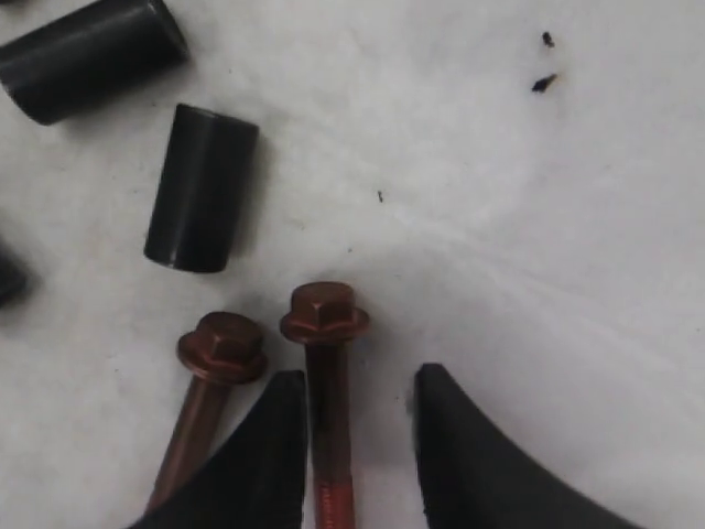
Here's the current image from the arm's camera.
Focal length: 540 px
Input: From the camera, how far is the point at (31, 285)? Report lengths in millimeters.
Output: I'd estimate 132 mm.
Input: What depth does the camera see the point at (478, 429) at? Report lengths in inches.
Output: About 3.5 in.
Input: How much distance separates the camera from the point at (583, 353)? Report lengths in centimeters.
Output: About 14.5 cm.
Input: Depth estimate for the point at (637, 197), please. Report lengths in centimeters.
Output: 13.9 cm, roughly.
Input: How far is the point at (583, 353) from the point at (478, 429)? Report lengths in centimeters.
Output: About 7.0 cm, straight-line.
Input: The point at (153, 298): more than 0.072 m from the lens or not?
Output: Yes.
